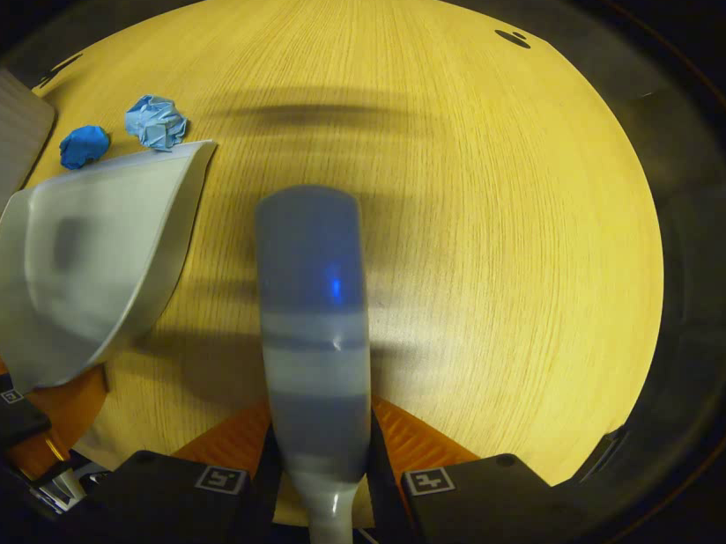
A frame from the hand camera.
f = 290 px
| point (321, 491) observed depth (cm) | 8 |
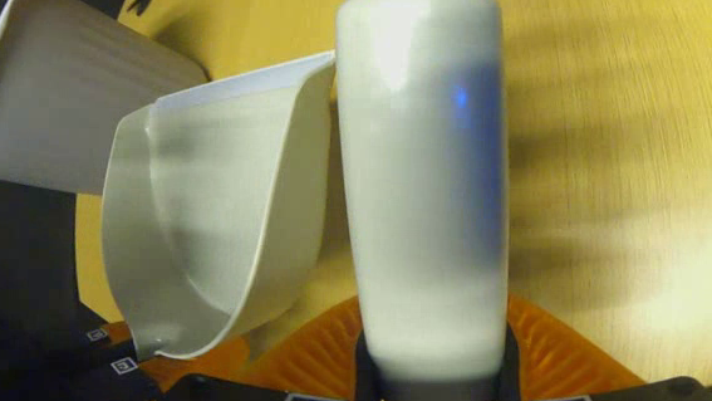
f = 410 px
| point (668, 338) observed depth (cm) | 17 |
